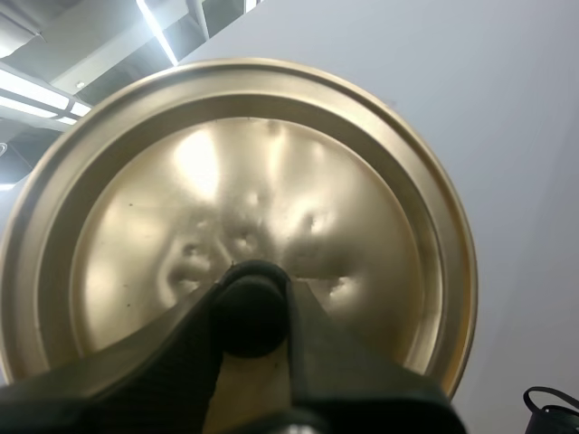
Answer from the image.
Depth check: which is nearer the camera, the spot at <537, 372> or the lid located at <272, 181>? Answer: the lid located at <272, 181>
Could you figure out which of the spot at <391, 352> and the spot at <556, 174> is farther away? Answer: the spot at <556, 174>
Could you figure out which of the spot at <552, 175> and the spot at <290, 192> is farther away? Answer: the spot at <552, 175>
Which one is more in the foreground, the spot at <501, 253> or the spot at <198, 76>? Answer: the spot at <198, 76>
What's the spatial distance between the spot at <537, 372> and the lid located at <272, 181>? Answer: ~58.0cm
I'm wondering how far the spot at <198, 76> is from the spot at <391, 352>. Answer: ~15.2cm
